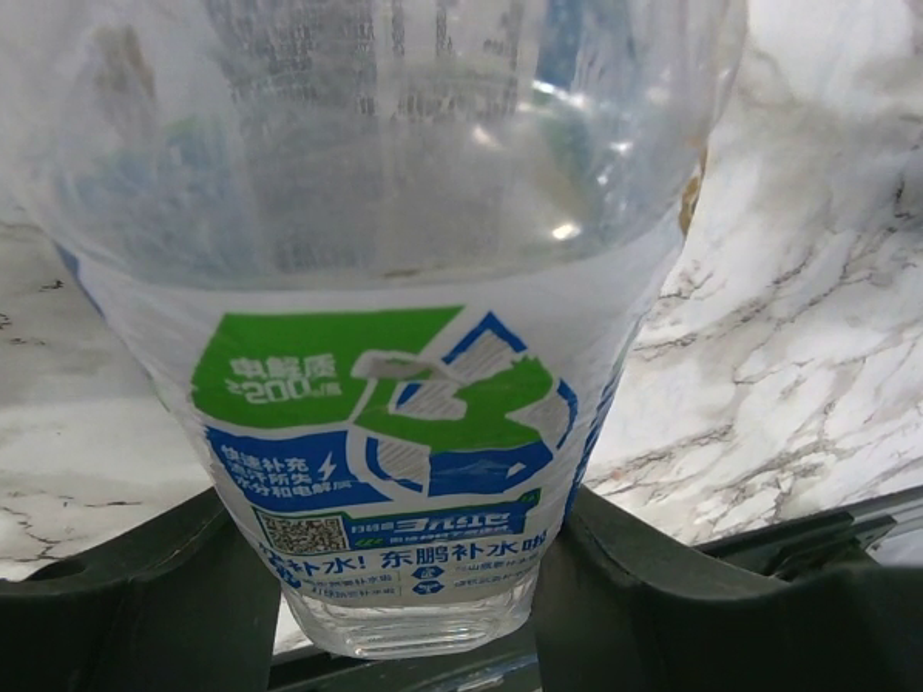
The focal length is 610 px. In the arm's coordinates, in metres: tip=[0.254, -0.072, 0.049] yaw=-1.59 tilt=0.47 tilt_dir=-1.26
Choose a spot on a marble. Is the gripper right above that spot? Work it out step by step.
Marble: pixel (770, 402)
Where the gripper would land: (356, 367)
Error right in the image ≈ 0.215 m
Error up in the image ≈ -0.102 m
Image right, in the arm's axes = (cos(yaw), sin(yaw)) = (cos(-1.59), sin(-1.59)) = (-0.019, -1.000)
Image up, in the arm's axes = (-sin(yaw), cos(yaw)) = (1.000, -0.019)
Move = error right × image right + error up × image up = 0.215 × (-0.019, -1.000) + (-0.102) × (1.000, -0.019) = (-0.106, -0.213) m
Target = tip + move = (0.254, -0.072) + (-0.106, -0.213) = (0.148, -0.285) m
Length of the move = √((-0.106)² + (-0.213)²) = 0.238 m
Lined up (within 0.02 m)? 0.238 ≥ 0.02, so no
